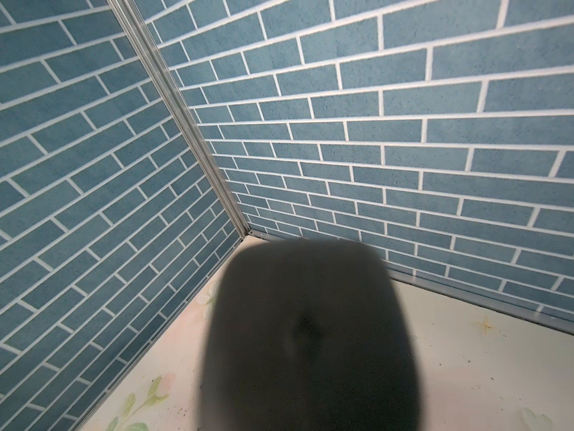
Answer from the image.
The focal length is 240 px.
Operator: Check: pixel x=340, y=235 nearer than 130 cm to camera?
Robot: Yes.
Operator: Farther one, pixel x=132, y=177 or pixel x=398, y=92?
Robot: Pixel x=132, y=177.
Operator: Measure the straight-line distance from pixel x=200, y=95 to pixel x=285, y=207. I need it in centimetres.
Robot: 32.8 cm.
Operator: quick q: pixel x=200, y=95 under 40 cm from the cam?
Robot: No.
